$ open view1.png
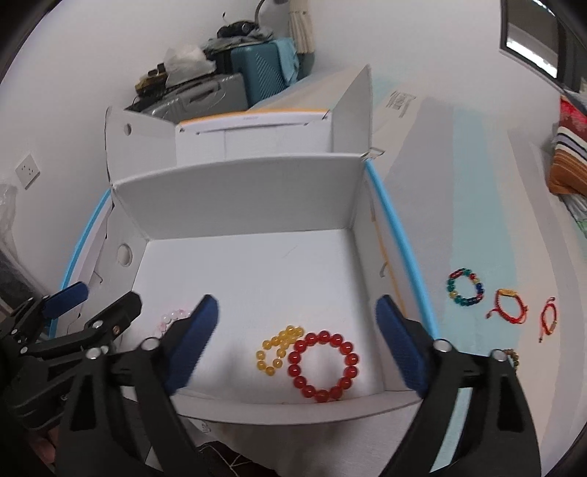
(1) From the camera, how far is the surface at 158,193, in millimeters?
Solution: ~244 millimeters.
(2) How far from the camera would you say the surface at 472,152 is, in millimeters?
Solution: ~512 millimeters.
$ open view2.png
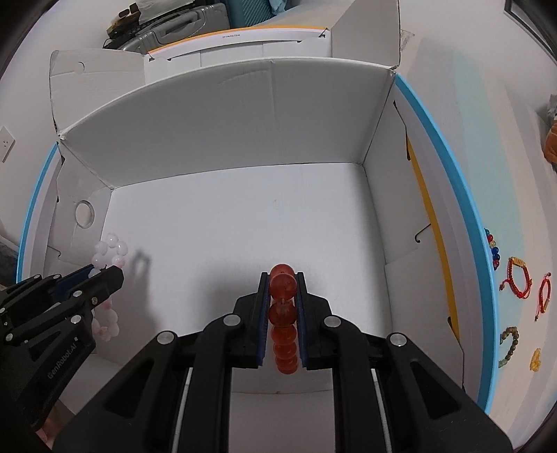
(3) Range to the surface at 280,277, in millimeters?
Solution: ~102 millimeters.
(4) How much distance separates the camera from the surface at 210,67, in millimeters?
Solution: ~113 millimeters.
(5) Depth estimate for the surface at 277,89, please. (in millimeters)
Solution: ~136 millimeters.
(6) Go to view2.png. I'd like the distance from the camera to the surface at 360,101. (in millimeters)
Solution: ~143 millimeters.
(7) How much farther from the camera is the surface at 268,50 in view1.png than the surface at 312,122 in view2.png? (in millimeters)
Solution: 551 millimeters.
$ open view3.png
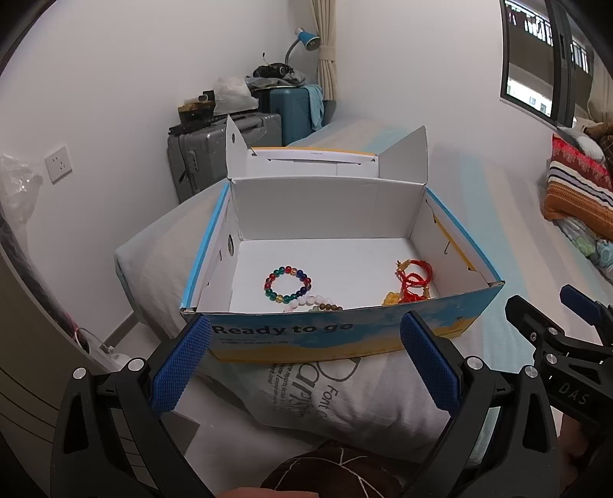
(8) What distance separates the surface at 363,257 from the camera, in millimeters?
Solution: ~389 millimeters.
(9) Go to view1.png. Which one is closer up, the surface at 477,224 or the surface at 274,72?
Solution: The surface at 477,224.
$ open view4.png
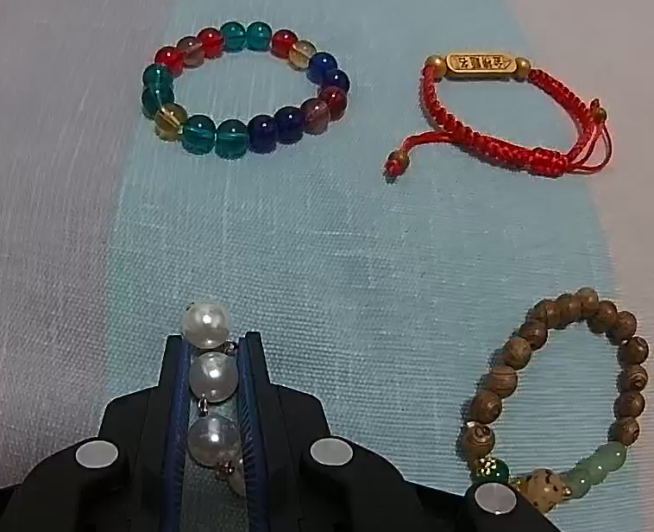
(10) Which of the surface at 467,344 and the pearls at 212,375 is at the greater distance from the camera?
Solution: The surface at 467,344.
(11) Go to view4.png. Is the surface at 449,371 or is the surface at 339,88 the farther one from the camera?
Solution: The surface at 339,88.
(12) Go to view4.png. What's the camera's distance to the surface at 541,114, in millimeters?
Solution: ~177 millimeters.
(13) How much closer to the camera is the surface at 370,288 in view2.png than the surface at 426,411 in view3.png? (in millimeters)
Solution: 36 millimeters.
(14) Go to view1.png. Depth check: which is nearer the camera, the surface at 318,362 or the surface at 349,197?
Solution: The surface at 318,362.
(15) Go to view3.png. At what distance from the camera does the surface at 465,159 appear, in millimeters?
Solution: ~934 millimeters.
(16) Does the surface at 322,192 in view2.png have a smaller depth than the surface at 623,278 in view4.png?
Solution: Nope.
